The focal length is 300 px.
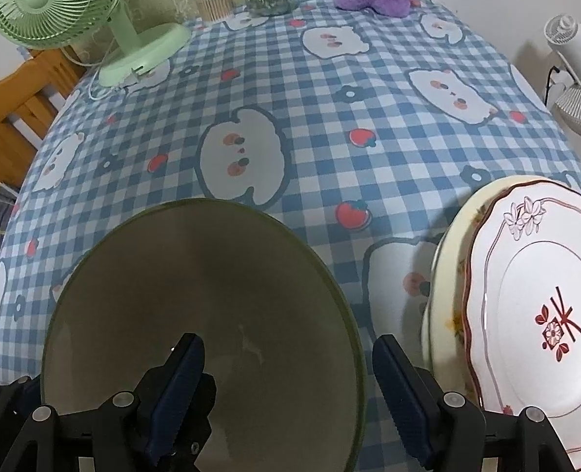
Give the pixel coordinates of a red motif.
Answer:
[553,308]

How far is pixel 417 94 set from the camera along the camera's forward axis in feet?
0.854

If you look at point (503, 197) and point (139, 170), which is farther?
point (139, 170)

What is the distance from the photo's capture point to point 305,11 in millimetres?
384

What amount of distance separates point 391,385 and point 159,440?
0.075 m

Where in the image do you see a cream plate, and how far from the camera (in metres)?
[445, 279], 0.136 metres

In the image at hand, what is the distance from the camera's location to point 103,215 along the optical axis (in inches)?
9.52

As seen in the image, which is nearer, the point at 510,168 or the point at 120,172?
the point at 510,168

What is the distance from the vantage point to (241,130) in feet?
0.855

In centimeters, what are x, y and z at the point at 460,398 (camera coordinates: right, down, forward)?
(5.0, 4.6, 6.8)

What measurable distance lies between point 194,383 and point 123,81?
44.1 cm

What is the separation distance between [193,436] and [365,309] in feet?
0.408

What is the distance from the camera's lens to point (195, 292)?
0.135 meters

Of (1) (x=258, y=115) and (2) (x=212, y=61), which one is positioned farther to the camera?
(2) (x=212, y=61)

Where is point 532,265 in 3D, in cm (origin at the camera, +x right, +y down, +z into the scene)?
(15.2, 1.4, 14.3)

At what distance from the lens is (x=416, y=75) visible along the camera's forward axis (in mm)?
275

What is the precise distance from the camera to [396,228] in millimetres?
197

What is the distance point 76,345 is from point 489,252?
20.5 centimetres

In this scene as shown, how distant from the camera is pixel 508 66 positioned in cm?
27.3
